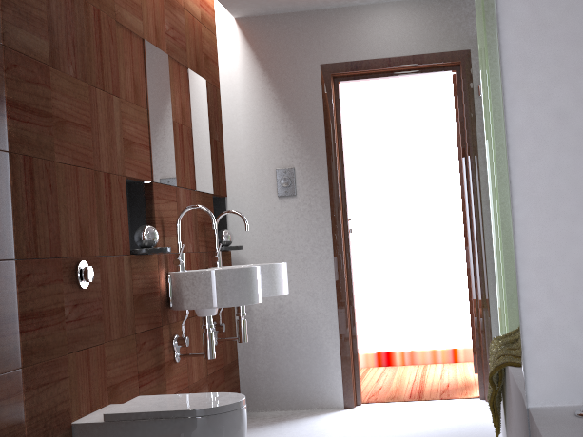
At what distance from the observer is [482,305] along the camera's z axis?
2267 mm

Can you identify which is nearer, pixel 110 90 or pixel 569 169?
pixel 569 169

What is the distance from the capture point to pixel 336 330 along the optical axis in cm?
234

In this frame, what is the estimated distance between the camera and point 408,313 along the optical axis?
2.31 meters

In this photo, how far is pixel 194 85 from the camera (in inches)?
95.9

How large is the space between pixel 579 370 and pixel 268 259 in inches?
35.6

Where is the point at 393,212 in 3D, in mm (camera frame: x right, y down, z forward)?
(281, -17, 2319)

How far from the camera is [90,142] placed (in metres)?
2.49

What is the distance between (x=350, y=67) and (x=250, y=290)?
2.25ft

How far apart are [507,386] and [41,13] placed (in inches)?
67.3

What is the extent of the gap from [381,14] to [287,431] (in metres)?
1.19

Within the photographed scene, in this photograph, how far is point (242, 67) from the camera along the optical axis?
2409 mm

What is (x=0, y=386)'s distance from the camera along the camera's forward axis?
238cm

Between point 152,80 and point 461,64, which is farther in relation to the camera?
point 152,80

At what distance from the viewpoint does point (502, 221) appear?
89.2 inches

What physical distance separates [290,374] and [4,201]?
96 cm

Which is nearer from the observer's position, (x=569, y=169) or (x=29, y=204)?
(x=569, y=169)

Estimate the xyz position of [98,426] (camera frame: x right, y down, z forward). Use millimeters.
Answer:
(-555, 599, 2460)

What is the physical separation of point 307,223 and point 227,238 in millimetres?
234

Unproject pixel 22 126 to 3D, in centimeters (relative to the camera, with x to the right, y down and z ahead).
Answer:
(-79, -27, 253)

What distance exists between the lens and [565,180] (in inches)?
88.9
